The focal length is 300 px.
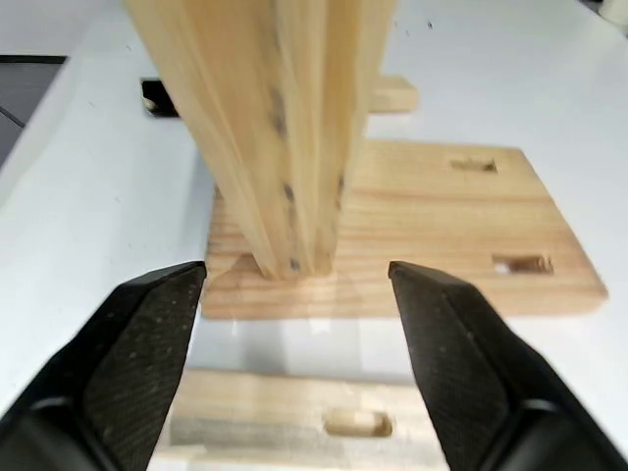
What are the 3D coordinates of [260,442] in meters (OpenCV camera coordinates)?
(-0.020, 0.078, 0.122)

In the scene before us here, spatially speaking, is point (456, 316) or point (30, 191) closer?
point (456, 316)

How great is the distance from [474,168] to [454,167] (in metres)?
0.01

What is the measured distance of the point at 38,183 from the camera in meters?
0.19

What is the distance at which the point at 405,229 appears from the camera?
17.3 cm

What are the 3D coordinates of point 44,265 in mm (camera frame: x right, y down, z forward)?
(-143, 7, 161)

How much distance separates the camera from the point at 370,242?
0.549 ft

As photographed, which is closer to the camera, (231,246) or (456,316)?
(456,316)

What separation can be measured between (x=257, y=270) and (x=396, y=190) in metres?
0.10

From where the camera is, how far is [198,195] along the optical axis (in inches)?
7.76

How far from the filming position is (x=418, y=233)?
17.2cm

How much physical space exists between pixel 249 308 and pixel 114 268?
7.9 centimetres

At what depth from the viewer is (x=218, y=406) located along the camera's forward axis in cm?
12.8

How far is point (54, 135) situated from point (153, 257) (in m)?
0.13

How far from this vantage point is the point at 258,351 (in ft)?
0.48

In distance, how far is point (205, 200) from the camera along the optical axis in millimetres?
196

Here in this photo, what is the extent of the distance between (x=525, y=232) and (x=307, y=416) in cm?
16.5

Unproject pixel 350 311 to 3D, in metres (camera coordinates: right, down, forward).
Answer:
(0.022, 0.031, 0.156)

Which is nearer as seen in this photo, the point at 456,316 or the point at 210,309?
the point at 456,316

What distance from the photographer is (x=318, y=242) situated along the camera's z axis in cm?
12.9

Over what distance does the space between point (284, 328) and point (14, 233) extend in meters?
0.17
